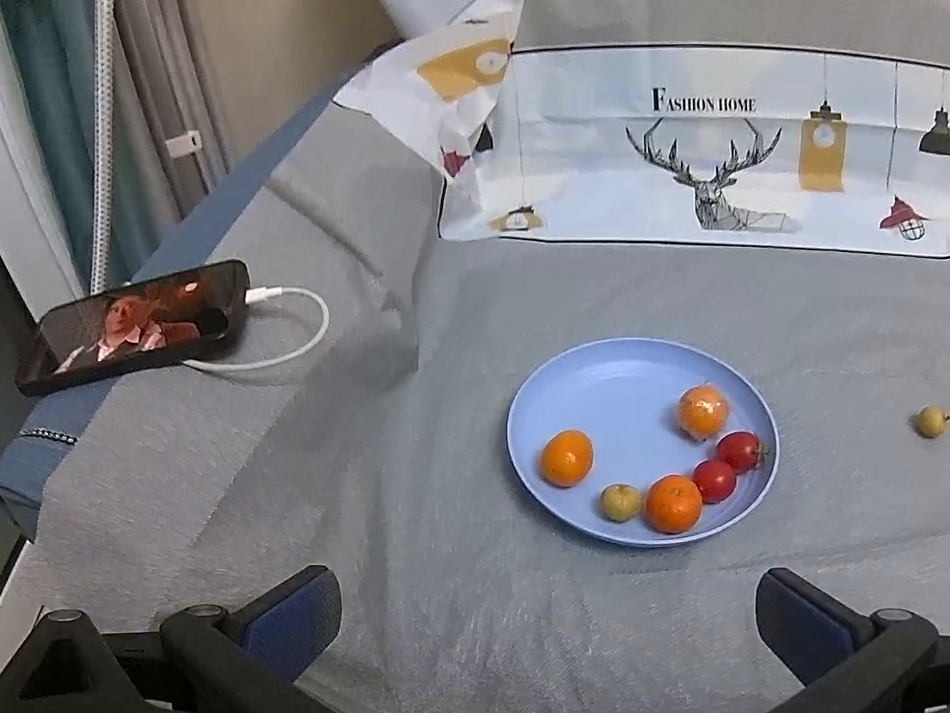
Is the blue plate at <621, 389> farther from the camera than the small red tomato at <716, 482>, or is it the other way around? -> Looks like the blue plate.
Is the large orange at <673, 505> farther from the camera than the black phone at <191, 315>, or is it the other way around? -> Looks like the large orange.
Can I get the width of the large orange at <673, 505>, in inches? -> Somewhere near 1.4 inches.
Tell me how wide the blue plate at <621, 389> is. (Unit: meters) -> Roughly 0.188 meters.
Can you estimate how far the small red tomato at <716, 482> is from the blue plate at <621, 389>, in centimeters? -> I'd say 11.5 centimeters.
